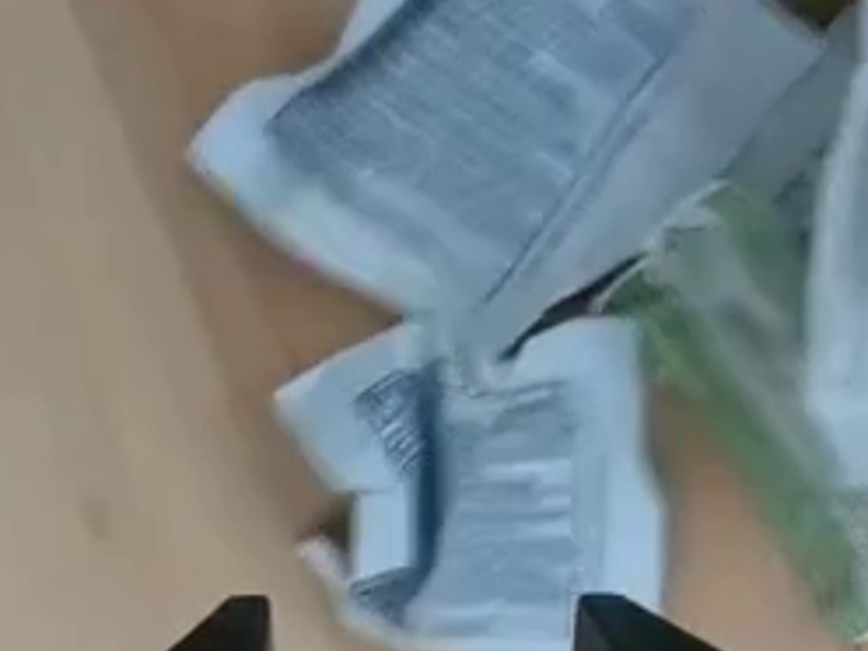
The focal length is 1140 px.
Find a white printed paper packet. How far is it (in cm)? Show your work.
Location: (481, 453)
Opposite edges: (351, 517), (648, 471)
Apparent span = √((648 - 351)² + (517 - 471)²) = 301 px
True span ≈ 3.5 cm
Distance = focal length · true span / apparent span = 1140 · 3.5 / 301 = 13.3 cm
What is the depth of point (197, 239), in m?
0.143
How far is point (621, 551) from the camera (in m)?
0.135
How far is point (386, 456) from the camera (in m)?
0.129
